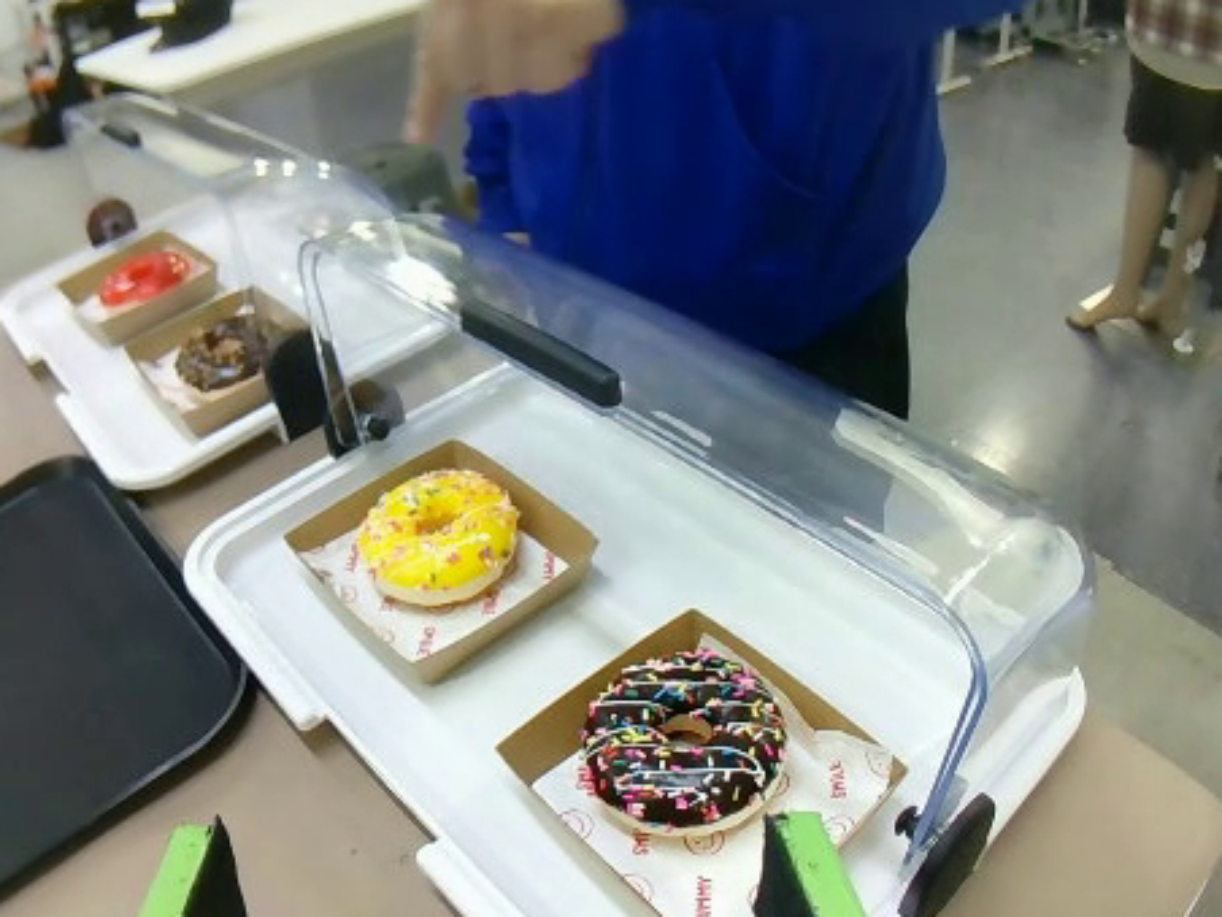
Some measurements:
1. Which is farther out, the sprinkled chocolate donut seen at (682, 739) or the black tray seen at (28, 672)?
The black tray
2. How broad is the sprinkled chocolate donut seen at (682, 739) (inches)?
3.6 inches
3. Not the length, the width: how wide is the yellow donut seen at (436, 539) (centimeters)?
8.7 centimeters
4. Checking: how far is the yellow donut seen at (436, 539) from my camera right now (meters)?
0.540 meters
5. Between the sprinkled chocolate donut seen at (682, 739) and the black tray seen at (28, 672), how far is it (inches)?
16.1 inches
